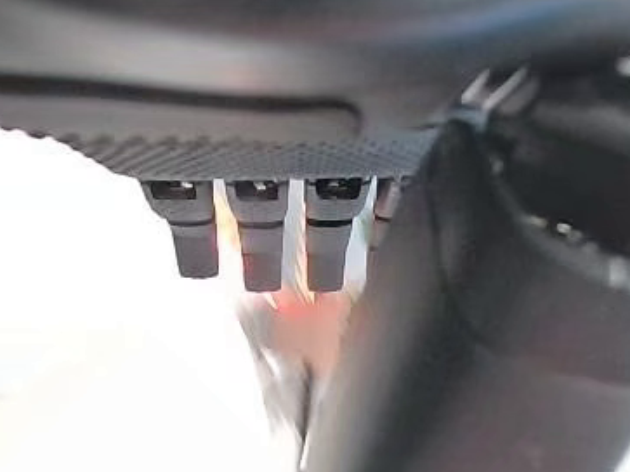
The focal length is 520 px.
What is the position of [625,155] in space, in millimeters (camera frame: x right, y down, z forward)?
(30, -7, 54)

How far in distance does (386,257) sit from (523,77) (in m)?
0.03

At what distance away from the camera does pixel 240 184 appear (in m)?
0.14

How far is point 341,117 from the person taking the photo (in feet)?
0.21

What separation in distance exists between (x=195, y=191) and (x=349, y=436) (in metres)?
0.08

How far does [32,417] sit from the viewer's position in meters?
0.21

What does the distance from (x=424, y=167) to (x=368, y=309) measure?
0.064 ft

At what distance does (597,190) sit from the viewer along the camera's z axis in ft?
0.18

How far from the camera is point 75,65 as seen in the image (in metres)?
0.06

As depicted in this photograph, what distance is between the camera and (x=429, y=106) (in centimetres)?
6.2

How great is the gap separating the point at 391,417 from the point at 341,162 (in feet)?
0.13

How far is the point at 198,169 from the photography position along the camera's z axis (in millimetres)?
88

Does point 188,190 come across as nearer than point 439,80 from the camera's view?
No

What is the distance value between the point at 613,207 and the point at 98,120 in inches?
2.39

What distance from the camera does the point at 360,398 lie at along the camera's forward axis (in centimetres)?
6.9

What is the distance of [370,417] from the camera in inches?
2.60

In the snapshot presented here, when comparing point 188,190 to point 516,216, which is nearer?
point 516,216

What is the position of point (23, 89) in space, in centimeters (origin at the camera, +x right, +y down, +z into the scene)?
(-3.4, -1.7, 6.2)

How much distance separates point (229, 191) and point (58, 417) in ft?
0.48

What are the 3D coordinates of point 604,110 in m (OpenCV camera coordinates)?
(0.027, -0.011, 0.053)
